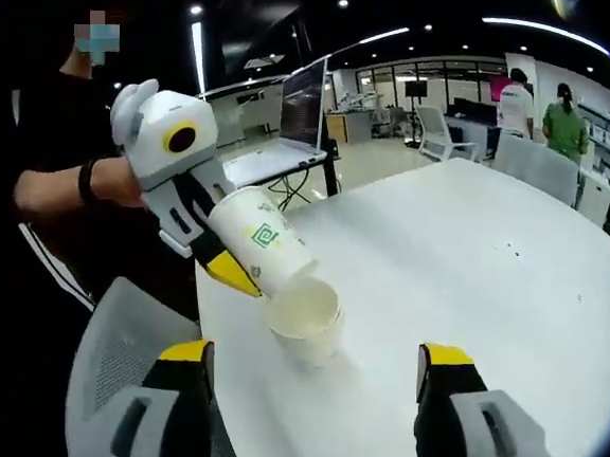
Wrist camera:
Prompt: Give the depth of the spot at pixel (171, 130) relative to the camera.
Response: 122 mm

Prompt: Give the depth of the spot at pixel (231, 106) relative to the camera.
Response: 4901 mm

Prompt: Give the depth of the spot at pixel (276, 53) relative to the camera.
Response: 3874 mm

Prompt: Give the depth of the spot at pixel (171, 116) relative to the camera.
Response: 118 mm

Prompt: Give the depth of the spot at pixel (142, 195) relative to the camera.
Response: 151 mm

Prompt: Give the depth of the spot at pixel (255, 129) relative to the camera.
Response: 5181 mm

